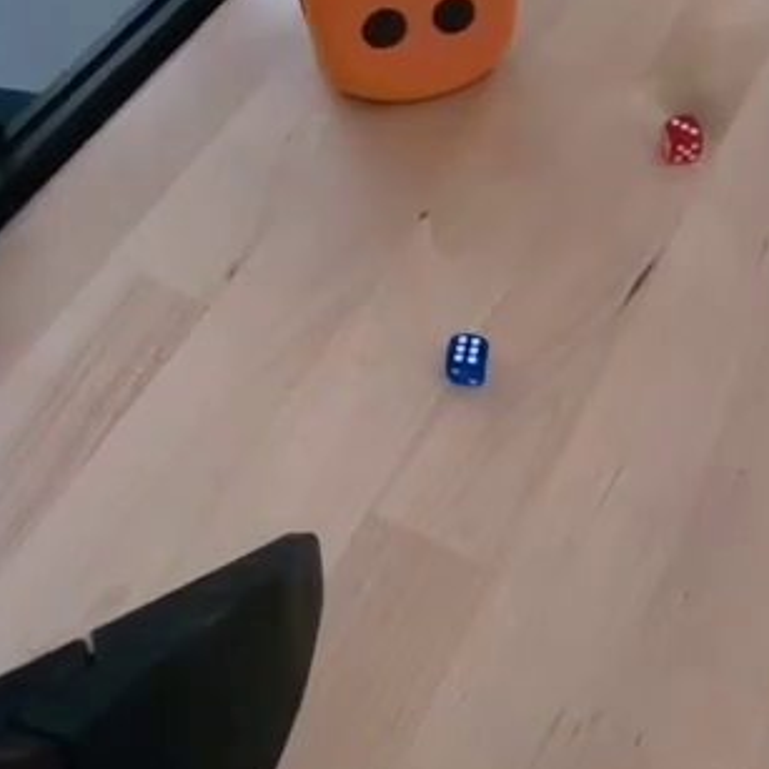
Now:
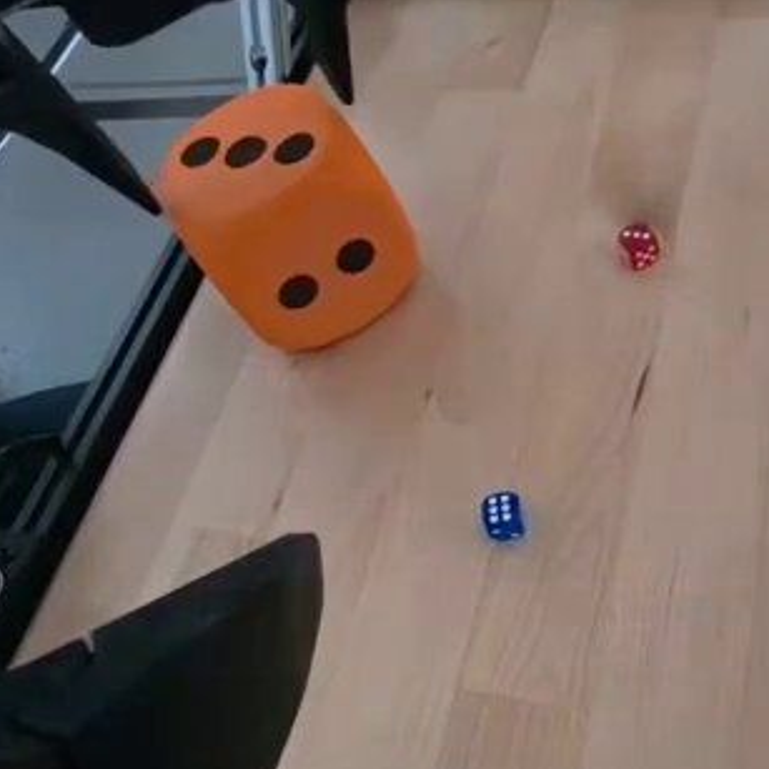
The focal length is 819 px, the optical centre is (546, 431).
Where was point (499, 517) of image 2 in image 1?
[464, 357]
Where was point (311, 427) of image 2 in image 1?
[289, 207]
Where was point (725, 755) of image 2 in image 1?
[617, 650]
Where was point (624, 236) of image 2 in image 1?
[672, 124]
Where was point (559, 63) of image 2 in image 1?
out of view
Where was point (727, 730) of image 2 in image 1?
[626, 628]
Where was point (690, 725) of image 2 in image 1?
[592, 613]
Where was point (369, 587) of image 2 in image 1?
[307, 387]
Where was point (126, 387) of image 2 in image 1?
[95, 98]
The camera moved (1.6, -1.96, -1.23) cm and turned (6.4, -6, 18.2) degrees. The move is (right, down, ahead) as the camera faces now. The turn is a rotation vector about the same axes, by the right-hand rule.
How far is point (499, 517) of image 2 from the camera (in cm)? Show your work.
Match in image 1: (464, 357)
Lens distortion: small
Without the rotation = (464, 357) rotated by (-6.4, 6, -18.2) degrees = (544, 463)
Shift in y = 463 - 517 = -54 px
Pixels from centre = 463 - 431 = 32 px
Depth = (focal length * move down - pixels from centre * move ahead) / shift = (819 * (-1.96) - 32 * (-1.23)) / (-54) = (-1605.24 - (-39.36)) / (-54) = -1565.88 / (-54) = 29.0 cm
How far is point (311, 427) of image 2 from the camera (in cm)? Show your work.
Match in image 1: (289, 207)
Lens distortion: small
Without the rotation = (289, 207) rotated by (-6.4, 6, -18.2) degrees = (343, 380)
Shift in y = 380 - 427 = -47 px
Pixels from centre = 380 - 431 = -51 px
Depth = (focal length * move down - pixels from centre * move ahead) / shift = (819 * (-1.96) - (-51) * (-1.23)) / (-47) = (-1605.24 - 62.73) / (-47) = -1667.97 / (-47) = 35.5 cm
